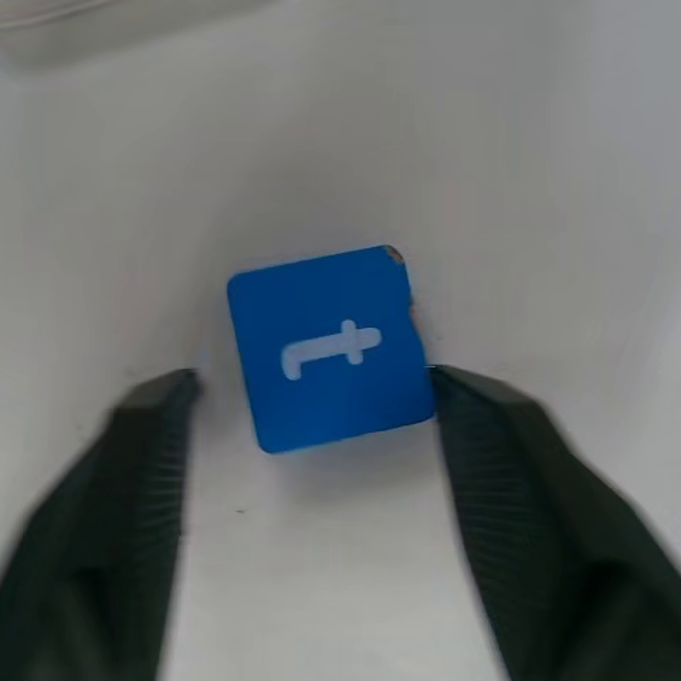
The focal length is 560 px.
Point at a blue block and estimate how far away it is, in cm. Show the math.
Pixel: (334, 368)
Edge pixels: (311, 259), (349, 436)
Size in the image = √((349 − 311)² + (436 − 259)²) = 181 px
Physical size ≈ 3.2 cm
Distance from the camera = focal length × physical size / size in the image = 560 × 3.2 / 181 = 9.9 cm
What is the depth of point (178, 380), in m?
0.105
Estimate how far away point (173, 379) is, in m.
0.107
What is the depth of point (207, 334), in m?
0.117
